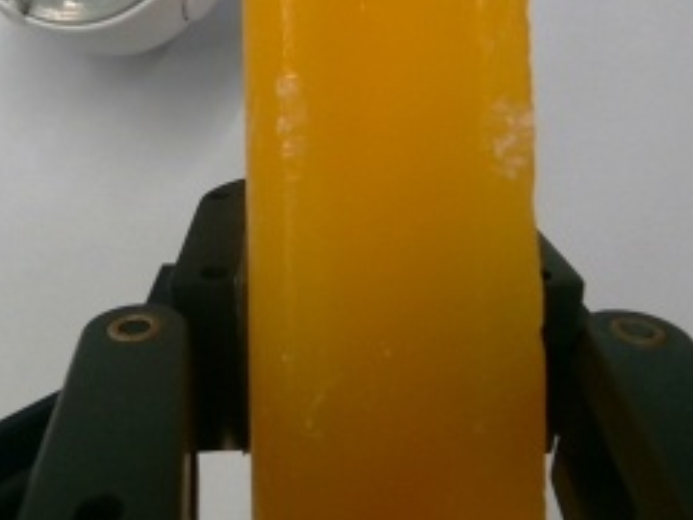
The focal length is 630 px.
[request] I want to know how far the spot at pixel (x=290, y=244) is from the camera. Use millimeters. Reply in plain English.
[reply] The range from the camera to the spot at pixel (x=290, y=244) is 71mm.
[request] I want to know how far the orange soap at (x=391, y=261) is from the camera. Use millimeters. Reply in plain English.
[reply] The range from the camera to the orange soap at (x=391, y=261) is 72mm.
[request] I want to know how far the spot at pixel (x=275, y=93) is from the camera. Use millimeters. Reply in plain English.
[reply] The range from the camera to the spot at pixel (x=275, y=93) is 72mm.
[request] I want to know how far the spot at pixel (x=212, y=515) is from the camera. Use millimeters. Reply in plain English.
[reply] The range from the camera to the spot at pixel (x=212, y=515) is 203mm.
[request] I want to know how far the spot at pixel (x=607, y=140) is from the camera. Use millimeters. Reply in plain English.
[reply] The range from the camera to the spot at pixel (x=607, y=140) is 213mm.
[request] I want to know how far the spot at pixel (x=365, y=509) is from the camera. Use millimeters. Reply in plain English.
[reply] The range from the camera to the spot at pixel (x=365, y=509) is 72mm.
